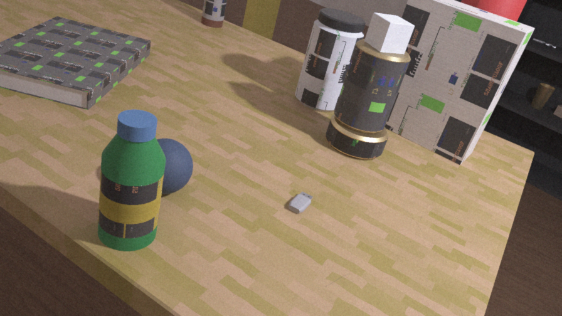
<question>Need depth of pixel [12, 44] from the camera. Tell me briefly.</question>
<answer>The depth is 65.6 cm.</answer>
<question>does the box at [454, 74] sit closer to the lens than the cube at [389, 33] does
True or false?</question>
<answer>False.</answer>
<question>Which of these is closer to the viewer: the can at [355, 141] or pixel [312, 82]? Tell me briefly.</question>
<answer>That's the can at [355, 141].</answer>
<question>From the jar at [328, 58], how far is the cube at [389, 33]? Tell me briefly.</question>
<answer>They're about 14.3 cm apart.</answer>
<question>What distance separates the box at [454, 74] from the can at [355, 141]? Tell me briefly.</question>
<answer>The distance is about 18.1 cm.</answer>
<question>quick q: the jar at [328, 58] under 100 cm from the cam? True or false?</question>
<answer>True.</answer>
